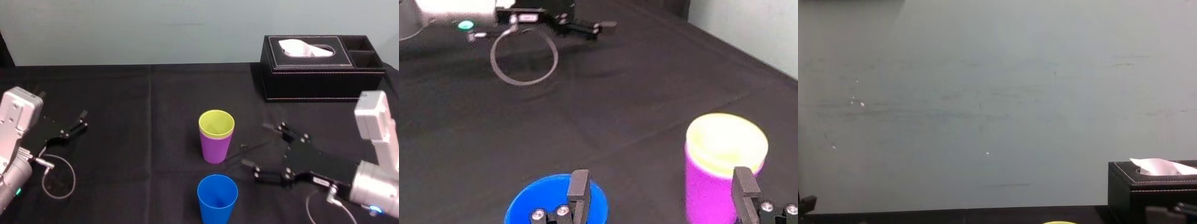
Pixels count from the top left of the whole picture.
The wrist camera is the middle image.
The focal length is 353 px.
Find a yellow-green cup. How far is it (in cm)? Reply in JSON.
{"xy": [725, 138], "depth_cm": 28.8}
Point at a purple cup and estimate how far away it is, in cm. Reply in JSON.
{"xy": [716, 192], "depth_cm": 26.7}
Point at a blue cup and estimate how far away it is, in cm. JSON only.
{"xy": [530, 197], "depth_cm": 24.5}
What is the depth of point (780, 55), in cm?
88.7
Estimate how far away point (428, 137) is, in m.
0.401
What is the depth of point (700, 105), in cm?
48.1
